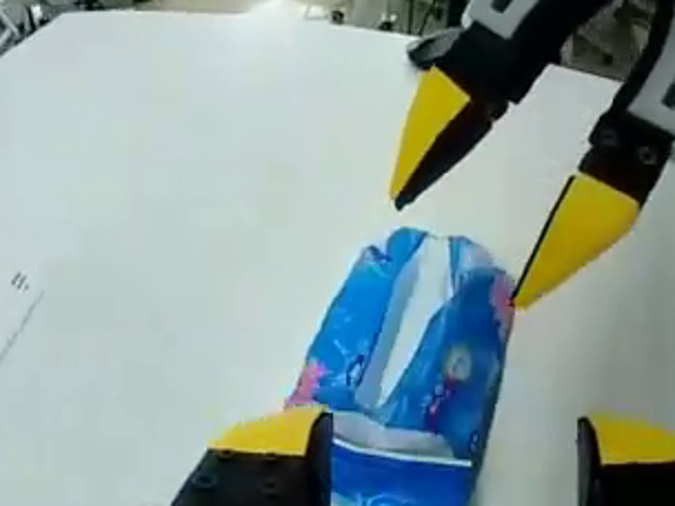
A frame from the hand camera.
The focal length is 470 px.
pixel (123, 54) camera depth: 23.1 in
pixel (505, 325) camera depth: 10.2 in
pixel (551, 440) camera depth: 9.1 in
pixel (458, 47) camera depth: 5.6 in
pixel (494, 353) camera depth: 9.5 in
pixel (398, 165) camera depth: 6.3 in
